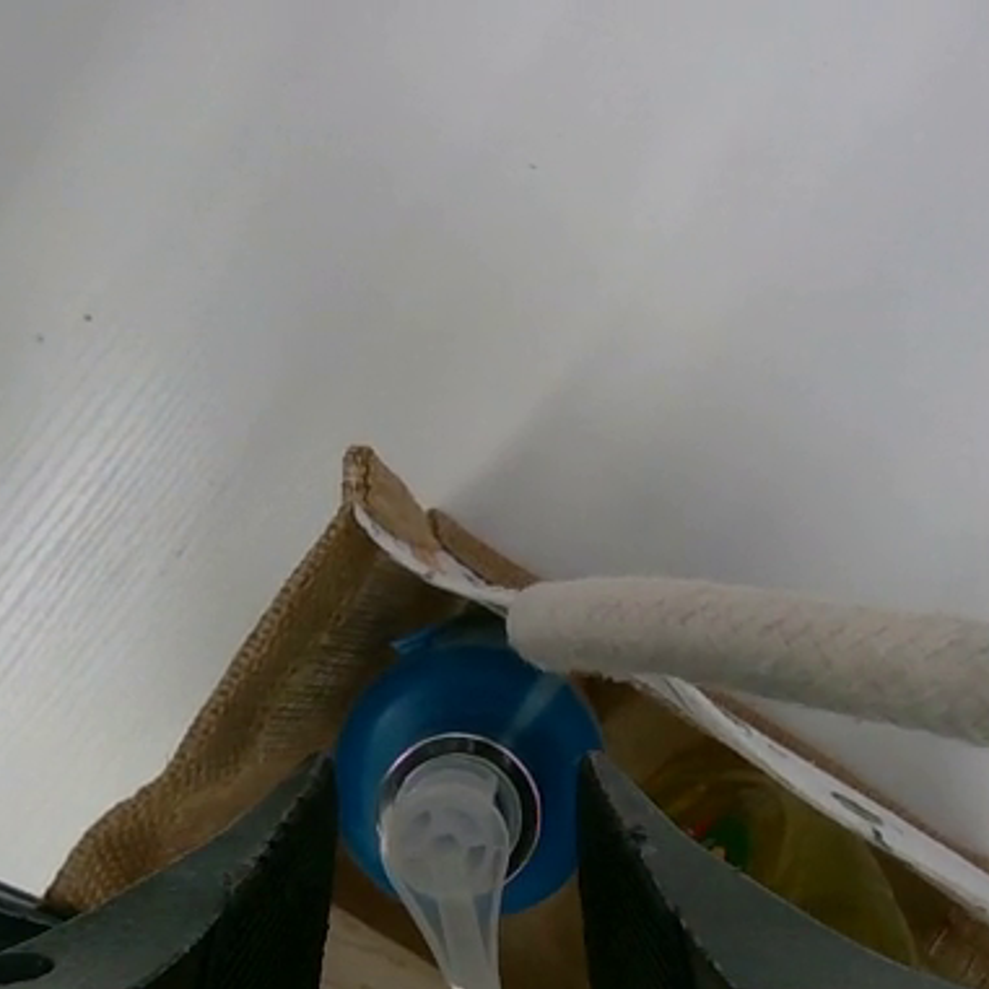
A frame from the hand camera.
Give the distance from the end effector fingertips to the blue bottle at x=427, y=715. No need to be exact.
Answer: Approximately 0.04 m
